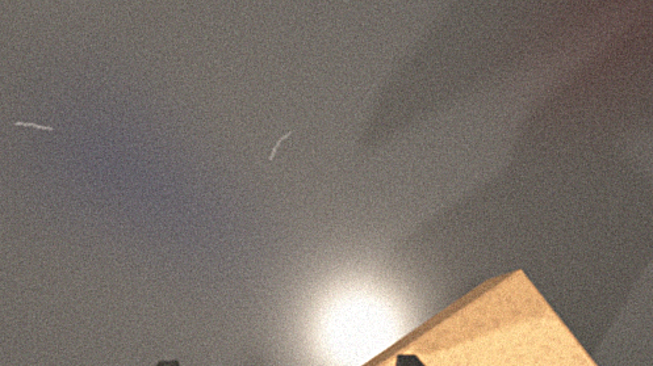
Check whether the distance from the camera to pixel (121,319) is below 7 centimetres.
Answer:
No
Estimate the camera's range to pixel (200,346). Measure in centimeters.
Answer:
About 14.6 centimetres
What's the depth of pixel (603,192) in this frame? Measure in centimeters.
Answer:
About 15.4 centimetres
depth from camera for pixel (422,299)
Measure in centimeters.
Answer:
About 14.7 centimetres
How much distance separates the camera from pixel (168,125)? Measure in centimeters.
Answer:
About 16.7 centimetres
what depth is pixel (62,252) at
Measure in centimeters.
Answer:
About 15.6 centimetres
